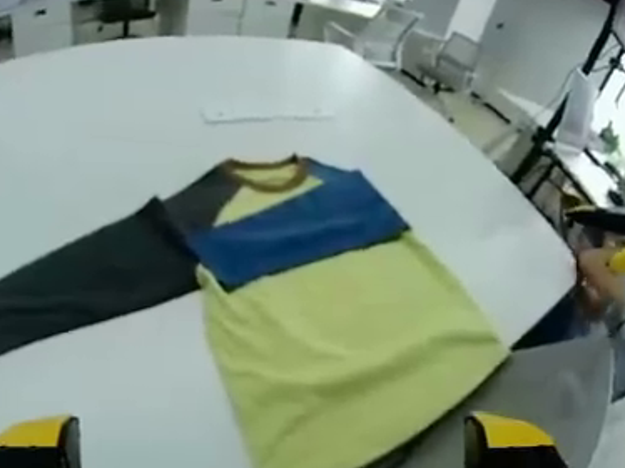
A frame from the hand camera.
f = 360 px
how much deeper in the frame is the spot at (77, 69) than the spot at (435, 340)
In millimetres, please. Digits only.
271
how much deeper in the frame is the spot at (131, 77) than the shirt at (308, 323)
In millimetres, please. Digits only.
314
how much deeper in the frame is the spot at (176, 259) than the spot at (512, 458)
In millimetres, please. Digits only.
313
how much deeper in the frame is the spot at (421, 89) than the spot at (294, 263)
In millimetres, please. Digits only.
3429
